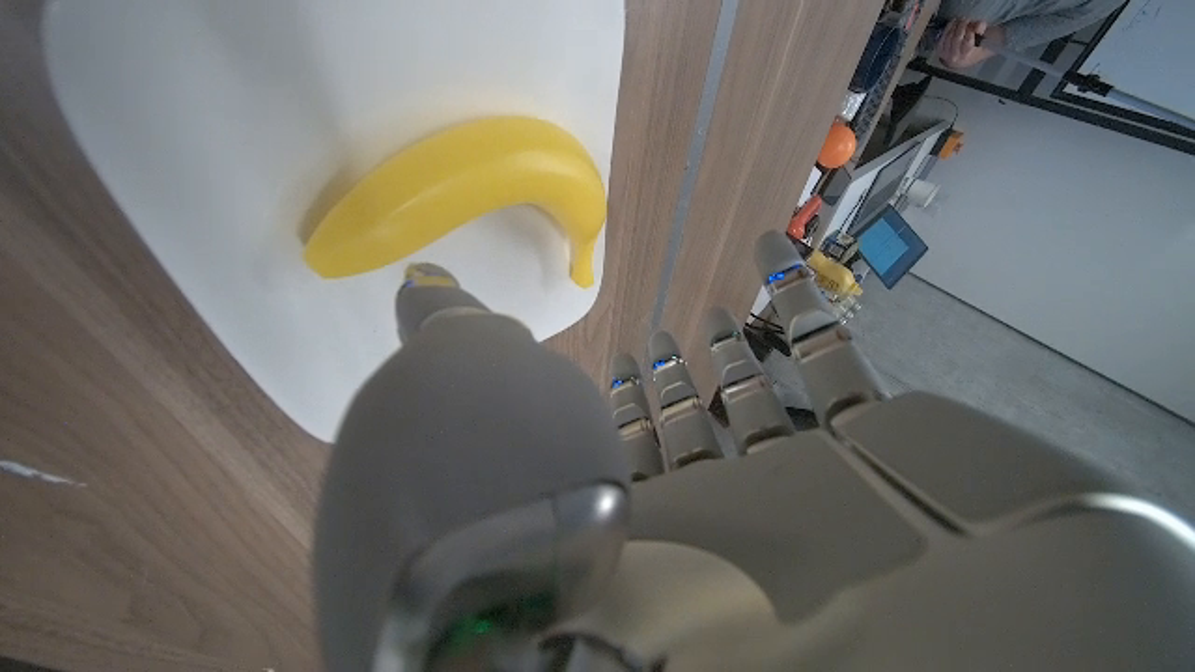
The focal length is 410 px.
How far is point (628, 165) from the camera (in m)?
0.297
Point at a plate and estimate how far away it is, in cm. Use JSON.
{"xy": [223, 112], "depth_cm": 12.9}
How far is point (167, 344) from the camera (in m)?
0.169
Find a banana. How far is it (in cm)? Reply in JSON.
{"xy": [460, 191], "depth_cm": 17.9}
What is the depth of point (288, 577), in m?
0.293
